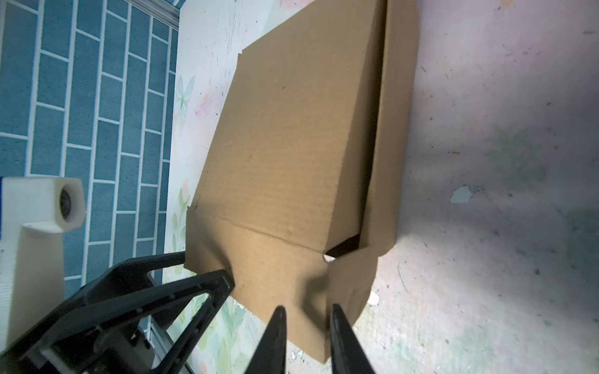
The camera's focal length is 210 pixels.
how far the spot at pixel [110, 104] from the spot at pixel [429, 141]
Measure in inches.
Estimated: 25.4 in.

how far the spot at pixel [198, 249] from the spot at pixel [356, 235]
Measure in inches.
Estimated: 5.2 in.

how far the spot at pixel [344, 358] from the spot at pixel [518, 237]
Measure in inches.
Estimated: 4.6 in.

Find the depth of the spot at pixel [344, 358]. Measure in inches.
2.6 in, roughly.

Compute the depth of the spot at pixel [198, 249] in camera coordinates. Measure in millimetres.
About 174 mm.

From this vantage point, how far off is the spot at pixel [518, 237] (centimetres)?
Depth: 11.4 cm.

